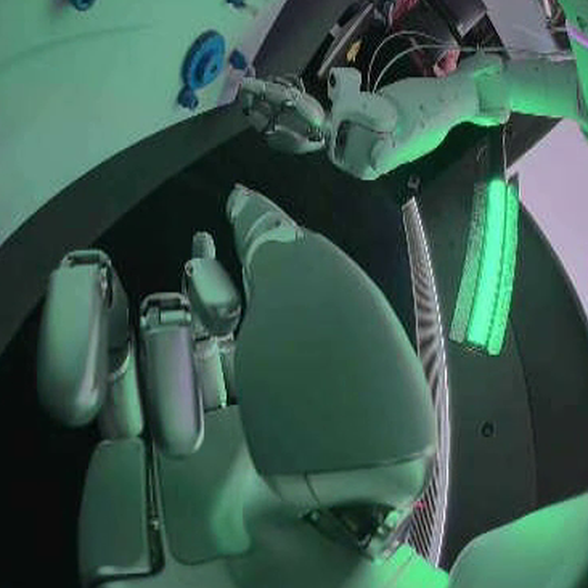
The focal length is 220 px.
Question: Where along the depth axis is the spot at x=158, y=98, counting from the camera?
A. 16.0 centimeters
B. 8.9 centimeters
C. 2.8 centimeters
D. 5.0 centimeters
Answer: A

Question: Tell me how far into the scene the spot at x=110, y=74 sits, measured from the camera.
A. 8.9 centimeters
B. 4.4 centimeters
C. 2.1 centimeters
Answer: A

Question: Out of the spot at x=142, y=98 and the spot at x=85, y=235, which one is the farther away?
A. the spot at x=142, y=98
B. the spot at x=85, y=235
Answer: B

